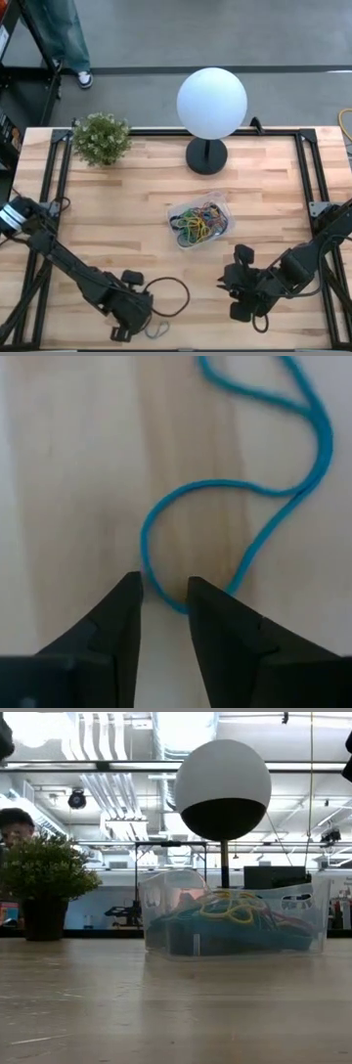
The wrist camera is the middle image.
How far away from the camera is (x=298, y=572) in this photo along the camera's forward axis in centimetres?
11.7

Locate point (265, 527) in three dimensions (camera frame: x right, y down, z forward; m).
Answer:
(0.030, -0.002, 0.114)

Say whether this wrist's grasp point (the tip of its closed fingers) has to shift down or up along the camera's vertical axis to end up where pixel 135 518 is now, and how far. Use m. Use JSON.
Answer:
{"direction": "up", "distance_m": 0.024}

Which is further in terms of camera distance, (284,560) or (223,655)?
(284,560)

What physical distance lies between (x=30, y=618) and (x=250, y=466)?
9.0 cm

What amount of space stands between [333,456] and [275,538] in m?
0.03

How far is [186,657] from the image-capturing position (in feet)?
0.37

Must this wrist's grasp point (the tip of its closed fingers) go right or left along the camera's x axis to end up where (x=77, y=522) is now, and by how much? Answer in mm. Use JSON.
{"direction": "left", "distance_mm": 28}

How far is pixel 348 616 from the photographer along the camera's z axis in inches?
4.80

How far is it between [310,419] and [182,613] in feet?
0.26

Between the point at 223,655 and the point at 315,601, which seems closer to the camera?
the point at 223,655

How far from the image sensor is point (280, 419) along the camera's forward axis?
0.11 metres

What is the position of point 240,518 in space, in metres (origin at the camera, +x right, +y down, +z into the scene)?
(0.021, -0.005, 0.112)

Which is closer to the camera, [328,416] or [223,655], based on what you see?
[223,655]

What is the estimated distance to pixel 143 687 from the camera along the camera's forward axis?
109 mm

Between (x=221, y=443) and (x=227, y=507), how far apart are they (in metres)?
0.02

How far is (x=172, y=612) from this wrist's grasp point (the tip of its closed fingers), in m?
0.008

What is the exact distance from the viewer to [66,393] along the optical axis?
9.5cm

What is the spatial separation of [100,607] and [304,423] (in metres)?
0.09

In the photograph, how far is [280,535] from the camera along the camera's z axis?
115 millimetres

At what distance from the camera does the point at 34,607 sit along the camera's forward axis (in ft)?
0.32

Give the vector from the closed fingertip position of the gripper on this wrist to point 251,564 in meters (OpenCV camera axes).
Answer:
(0.030, -0.009, 0.004)

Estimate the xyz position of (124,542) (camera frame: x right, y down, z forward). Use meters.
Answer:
(-0.017, 0.003, 0.104)

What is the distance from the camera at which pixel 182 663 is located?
0.11 m

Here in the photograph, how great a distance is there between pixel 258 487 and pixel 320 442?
2.6 cm
